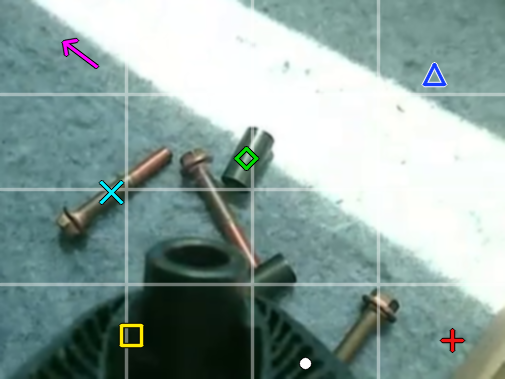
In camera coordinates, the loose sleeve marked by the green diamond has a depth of 34.6cm.
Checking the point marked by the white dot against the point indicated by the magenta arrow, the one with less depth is the point marked by the white dot.
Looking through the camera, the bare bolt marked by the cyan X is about 34.5cm away.
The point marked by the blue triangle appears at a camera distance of 38.3cm.
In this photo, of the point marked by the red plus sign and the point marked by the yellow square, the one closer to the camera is the point marked by the yellow square.
